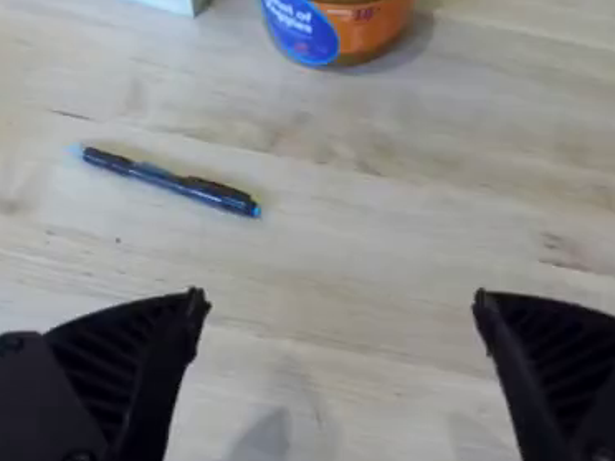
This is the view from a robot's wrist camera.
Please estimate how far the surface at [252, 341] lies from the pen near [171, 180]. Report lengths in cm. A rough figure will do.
About 13 cm
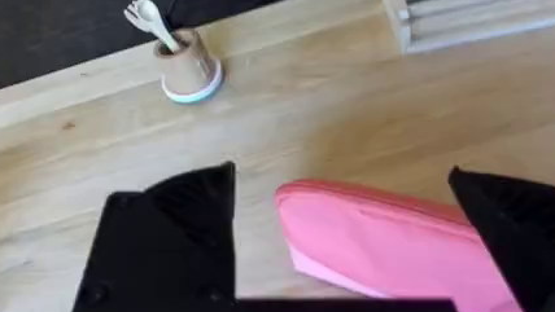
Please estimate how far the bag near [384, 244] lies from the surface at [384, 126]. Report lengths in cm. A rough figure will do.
About 17 cm
